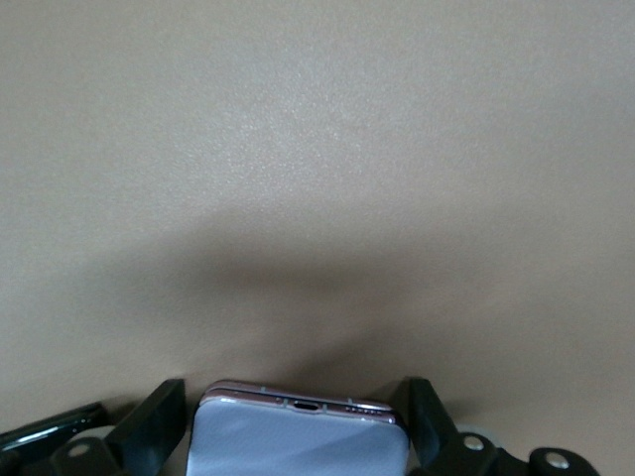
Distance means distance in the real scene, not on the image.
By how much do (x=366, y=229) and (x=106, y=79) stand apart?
0.10 m

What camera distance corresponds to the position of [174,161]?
135mm

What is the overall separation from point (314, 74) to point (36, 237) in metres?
0.11

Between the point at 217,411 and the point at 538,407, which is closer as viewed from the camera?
the point at 217,411

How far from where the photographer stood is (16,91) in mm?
130

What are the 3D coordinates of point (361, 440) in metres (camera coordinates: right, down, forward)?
(0.014, 0.067, 0.129)

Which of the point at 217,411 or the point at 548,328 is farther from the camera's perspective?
the point at 548,328

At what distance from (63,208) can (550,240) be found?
0.586 ft

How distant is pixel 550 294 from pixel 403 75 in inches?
3.91

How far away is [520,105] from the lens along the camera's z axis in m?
0.14

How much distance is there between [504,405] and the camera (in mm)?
149

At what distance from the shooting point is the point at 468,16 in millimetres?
137

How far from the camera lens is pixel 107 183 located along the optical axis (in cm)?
13.4

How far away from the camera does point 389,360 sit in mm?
145

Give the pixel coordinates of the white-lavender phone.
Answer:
(303, 436)

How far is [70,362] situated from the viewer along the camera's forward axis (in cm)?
13.9

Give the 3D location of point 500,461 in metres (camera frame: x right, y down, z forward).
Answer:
(0.048, 0.058, 0.101)
